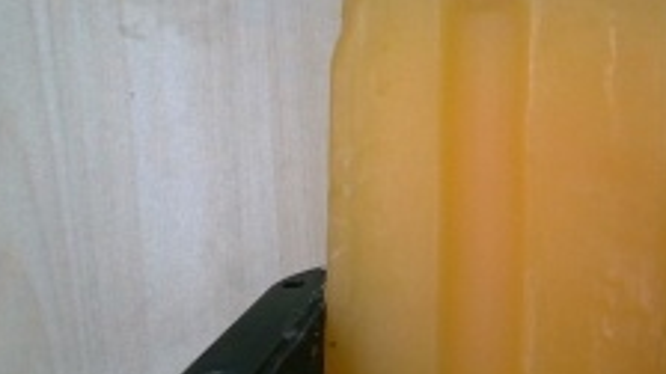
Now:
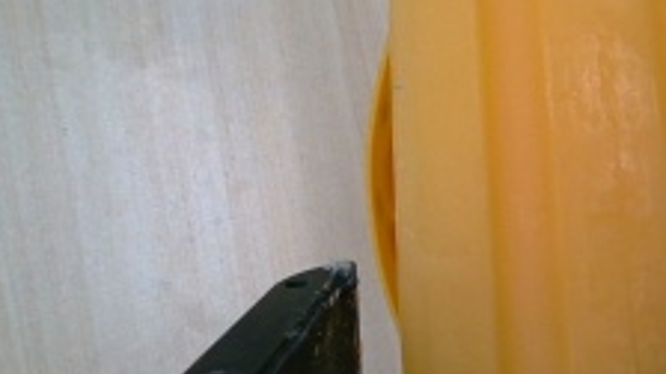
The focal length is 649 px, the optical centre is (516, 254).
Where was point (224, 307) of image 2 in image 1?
[262, 271]
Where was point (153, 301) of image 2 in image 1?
[199, 258]
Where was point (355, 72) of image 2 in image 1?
hidden
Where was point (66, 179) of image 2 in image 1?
[130, 139]
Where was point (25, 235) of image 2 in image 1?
[89, 186]
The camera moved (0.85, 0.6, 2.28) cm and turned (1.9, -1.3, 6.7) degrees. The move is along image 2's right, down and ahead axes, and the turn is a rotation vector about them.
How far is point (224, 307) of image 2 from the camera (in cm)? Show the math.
Same point in image 1: (262, 271)
Lens distortion: small
Without the rotation = (262, 271) rotated by (-1.9, 1.3, -6.7) degrees = (283, 321)
Parallax in x = 283 - 224 = 59 px
Pixels from centre = 283 - 516 = -233 px
Depth = (focal length · move right - pixels from centre · move ahead) / parallax = (649 · 0.85 - (-233) · 2.28) / 59 = (551.65 - (-531.24)) / 59 = 1082.89 / 59 = 18.4 cm
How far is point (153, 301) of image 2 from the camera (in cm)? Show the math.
Same point in image 1: (199, 258)
Lens distortion: small
Without the rotation = (199, 258) rotated by (-1.9, 1.3, -6.7) degrees = (220, 315)
Parallax in x = 220 - 153 = 67 px
Pixels from centre = 220 - 516 = -296 px
Depth = (focal length · move right - pixels from centre · move ahead) / parallax = (649 · 0.85 - (-296) · 2.28) / 67 = (551.65 - (-674.88)) / 67 = 1226.53 / 67 = 18.3 cm
